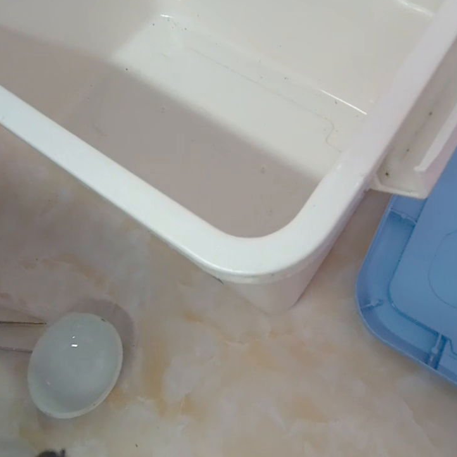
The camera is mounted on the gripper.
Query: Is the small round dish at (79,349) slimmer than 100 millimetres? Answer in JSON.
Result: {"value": true}
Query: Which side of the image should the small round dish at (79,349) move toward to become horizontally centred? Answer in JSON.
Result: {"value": "right"}
